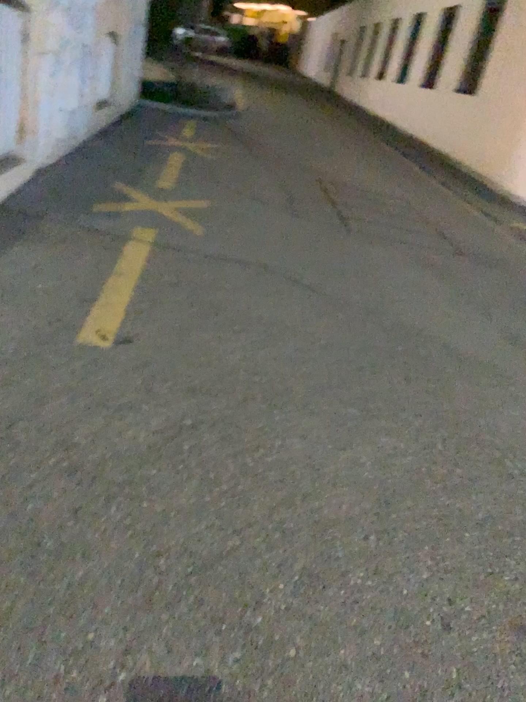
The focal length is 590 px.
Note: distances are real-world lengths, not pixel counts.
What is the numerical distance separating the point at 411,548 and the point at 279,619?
58cm

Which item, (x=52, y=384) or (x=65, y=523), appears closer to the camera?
(x=65, y=523)

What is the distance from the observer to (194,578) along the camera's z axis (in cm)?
163

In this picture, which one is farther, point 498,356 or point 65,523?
point 498,356

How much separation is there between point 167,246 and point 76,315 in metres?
1.28

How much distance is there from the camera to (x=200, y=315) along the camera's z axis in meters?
3.13

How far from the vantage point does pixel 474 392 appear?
3094mm

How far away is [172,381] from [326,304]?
4.92ft

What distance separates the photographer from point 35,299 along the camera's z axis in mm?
2836

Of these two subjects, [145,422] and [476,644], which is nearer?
[476,644]

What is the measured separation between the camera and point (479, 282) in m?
4.95

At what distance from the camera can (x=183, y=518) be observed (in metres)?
1.82

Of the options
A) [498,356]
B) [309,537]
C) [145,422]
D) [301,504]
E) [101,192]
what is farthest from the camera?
[101,192]

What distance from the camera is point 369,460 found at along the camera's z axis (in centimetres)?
232

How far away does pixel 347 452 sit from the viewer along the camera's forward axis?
234 centimetres

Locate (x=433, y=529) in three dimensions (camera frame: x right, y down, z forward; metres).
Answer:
(0.59, 0.65, 2.05)

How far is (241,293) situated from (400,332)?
3.28 ft

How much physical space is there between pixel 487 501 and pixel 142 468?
4.29 ft

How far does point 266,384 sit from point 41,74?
296cm

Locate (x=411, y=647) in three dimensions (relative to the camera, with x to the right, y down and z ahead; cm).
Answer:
(41, 83, 160)

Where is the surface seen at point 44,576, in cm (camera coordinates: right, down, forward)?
(-57, 60, 152)

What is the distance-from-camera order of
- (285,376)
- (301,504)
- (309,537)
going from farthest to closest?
(285,376) > (301,504) > (309,537)

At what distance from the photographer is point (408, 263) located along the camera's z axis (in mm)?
4934
